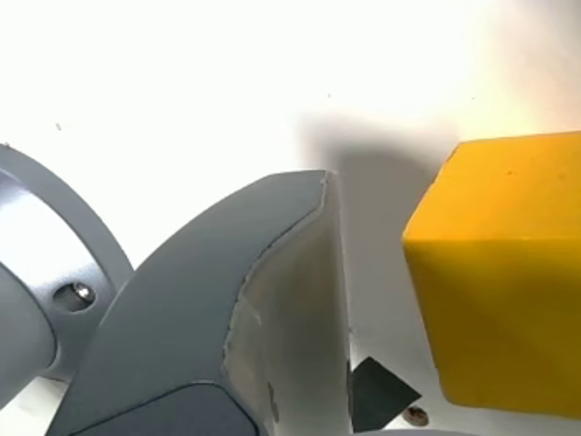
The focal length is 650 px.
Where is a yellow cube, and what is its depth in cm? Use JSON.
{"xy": [533, 243], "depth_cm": 10.2}
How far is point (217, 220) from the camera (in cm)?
10.3
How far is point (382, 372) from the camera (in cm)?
19.6
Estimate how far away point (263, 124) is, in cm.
16.4
